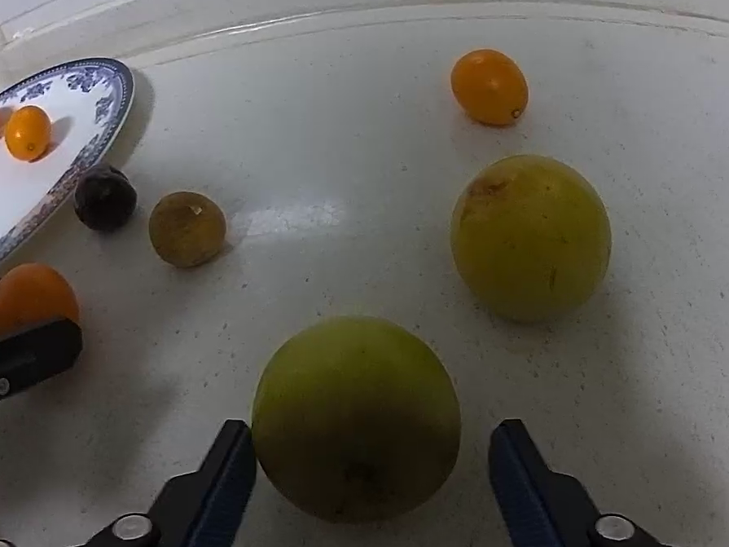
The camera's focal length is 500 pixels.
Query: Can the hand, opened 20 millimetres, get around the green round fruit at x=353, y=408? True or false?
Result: false
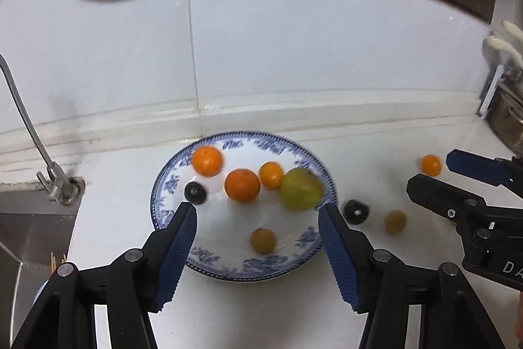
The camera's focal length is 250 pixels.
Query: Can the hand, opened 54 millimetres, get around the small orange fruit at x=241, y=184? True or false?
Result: true
